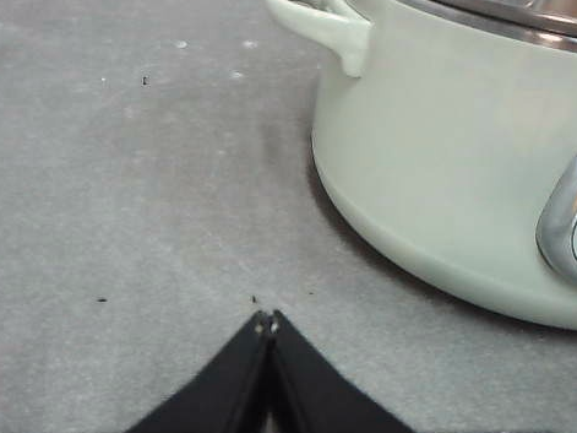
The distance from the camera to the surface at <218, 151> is 378mm.
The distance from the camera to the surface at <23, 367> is 234mm.
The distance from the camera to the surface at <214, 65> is 489mm.
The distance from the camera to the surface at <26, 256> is 286mm.
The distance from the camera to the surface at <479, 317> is 272mm.
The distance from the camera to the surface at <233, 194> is 340mm.
